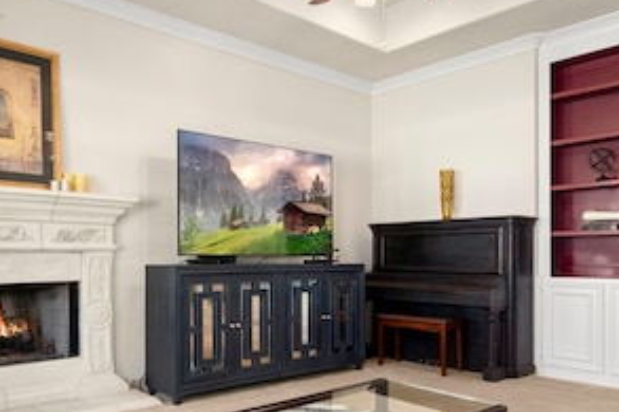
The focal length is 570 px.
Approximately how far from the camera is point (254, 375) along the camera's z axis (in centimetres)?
403

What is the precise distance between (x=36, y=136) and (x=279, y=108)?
7.16 ft

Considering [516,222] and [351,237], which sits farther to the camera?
[351,237]

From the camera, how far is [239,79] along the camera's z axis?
4845 mm

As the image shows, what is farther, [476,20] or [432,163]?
[432,163]

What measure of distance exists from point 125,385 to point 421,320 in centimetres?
247

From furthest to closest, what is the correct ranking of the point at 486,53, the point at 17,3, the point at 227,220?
the point at 486,53 → the point at 227,220 → the point at 17,3

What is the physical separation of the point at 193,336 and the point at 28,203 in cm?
134

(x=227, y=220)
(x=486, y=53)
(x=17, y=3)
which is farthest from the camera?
(x=486, y=53)

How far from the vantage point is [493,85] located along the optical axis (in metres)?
5.25

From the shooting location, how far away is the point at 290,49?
508 centimetres

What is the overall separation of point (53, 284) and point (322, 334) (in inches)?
81.6

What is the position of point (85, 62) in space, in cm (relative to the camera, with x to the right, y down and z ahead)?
(-155, -97, 391)

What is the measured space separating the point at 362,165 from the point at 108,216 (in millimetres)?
2835

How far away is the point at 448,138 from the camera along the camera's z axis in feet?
17.9

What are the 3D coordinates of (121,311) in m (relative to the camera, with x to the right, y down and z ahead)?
(-1.35, 0.76, 3.91)

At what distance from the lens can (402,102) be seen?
19.1 ft

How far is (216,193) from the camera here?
432 centimetres

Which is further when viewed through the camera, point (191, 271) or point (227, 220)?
point (227, 220)

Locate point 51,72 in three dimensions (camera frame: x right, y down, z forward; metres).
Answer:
(-1.70, -0.86, 3.71)

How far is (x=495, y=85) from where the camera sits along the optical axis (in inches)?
206

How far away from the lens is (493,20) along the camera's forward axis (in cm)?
469

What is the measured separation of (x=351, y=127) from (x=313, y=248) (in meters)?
1.45
